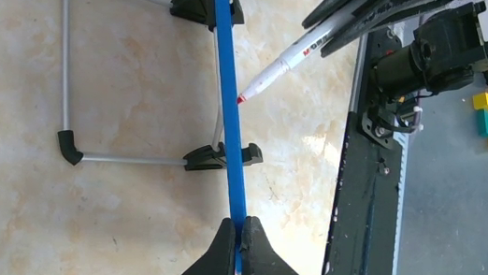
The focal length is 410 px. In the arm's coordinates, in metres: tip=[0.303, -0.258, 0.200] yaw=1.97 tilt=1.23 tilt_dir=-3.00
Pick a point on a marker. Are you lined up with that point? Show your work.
Marker: pixel (315, 38)
Where the gripper would land if lowered straight down: (94, 257)
Offset right in the image ≈ 0.046 m
Offset up in the image ≈ 0.099 m
Image right, in the arm's axes = (cos(yaw), sin(yaw)) = (cos(1.97), sin(1.97)) = (-0.389, 0.921)
Image up, in the arm's axes = (-sin(yaw), cos(yaw)) = (-0.921, -0.389)
Move = offset right × image right + offset up × image up = 0.046 × (-0.389, 0.921) + 0.099 × (-0.921, -0.389) = (-0.109, 0.004) m
Target = tip + move = (0.303, -0.258) + (-0.109, 0.004) = (0.194, -0.254) m
Distance to move = √((-0.109)² + 0.004²) = 0.109 m
Lined up (within 0.02 m)? 0.109 ≥ 0.02, so no
